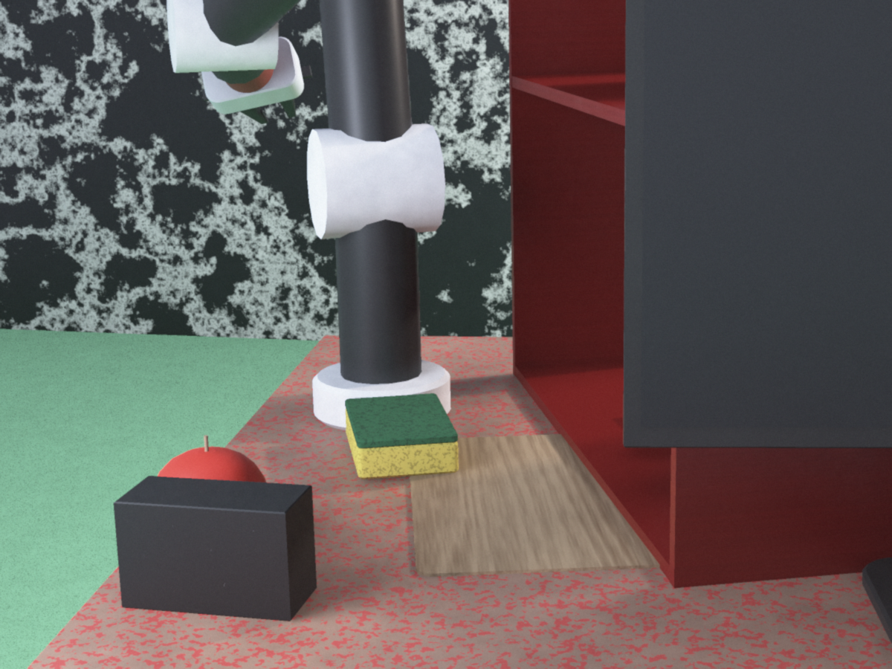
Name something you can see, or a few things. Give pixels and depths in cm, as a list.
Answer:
- box (216, 547): 82.5 cm

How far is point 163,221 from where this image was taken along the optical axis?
445.3 centimetres

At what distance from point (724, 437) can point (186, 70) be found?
0.781 meters

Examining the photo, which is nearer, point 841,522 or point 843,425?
point 843,425

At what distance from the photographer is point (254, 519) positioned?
81.5cm

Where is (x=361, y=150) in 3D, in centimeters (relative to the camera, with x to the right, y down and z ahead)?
(-6.6, -14.4, 113.4)

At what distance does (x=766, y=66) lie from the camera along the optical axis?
2.375ft

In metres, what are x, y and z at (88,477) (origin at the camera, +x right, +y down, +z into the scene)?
(-0.798, 0.319, 3.228)

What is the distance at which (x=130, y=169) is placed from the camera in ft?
14.559

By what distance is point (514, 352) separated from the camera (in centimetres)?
132.4

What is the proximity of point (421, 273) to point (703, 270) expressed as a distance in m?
3.552

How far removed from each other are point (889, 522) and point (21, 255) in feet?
13.377

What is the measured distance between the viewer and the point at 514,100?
126.7 centimetres

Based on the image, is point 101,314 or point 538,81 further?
point 101,314

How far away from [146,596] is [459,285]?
3451 mm

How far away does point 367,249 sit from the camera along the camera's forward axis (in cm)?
115.5

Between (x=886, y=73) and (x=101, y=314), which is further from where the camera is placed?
(x=101, y=314)

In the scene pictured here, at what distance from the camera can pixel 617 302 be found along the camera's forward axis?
1.324 m
